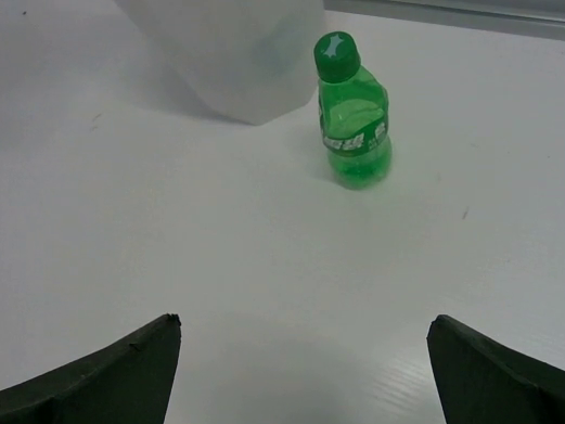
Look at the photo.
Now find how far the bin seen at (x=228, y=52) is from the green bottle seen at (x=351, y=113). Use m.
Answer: About 0.134 meters.
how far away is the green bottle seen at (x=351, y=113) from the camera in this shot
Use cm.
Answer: Estimated at 32.8 centimeters.
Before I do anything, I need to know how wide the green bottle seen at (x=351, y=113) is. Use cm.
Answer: Looks like 5.5 centimeters.
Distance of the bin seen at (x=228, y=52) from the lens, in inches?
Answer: It's 14.7 inches away.
